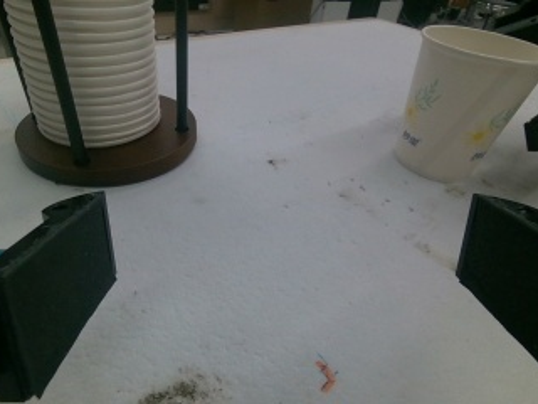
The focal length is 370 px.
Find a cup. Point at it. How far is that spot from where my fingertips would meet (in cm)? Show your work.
Where the fingertips would meet: at (283, 225), depth ≈ 11.4 cm
Cup: at (481, 69), depth ≈ 18.8 cm
Forward = object depth - fingertip depth = 18.8 - 11.4 = 7.4 cm
Right of the fingertips ≈ 11.0 cm
Down from the fingertips ≈ -7.6 cm
Total distance = sqrt(forward^2 + right^2 + down^2) = sqrt(7.4^2 + 11.0^2 + (-7.6)^2) = 15.3 cm
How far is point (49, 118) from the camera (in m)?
0.199
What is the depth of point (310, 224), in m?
0.192
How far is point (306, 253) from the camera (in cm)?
17.5
